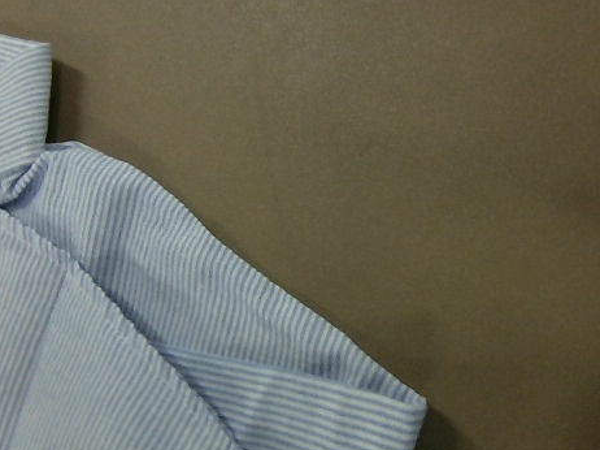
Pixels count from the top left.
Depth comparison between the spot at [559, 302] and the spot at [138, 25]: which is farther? The spot at [138, 25].
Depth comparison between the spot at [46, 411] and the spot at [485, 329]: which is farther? The spot at [46, 411].
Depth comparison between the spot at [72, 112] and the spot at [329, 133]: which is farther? The spot at [72, 112].
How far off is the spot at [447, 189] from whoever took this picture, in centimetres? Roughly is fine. About 18 cm.
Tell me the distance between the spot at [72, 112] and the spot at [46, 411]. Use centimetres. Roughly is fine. About 12 cm.
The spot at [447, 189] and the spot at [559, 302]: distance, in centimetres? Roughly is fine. About 4 cm.
